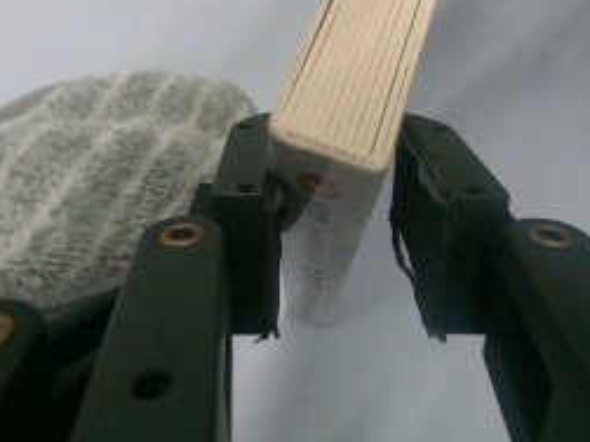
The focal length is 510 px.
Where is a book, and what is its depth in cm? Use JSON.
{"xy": [334, 123], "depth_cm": 7.9}
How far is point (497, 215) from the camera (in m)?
0.08
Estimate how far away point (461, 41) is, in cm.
22.8
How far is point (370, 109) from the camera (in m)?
0.08
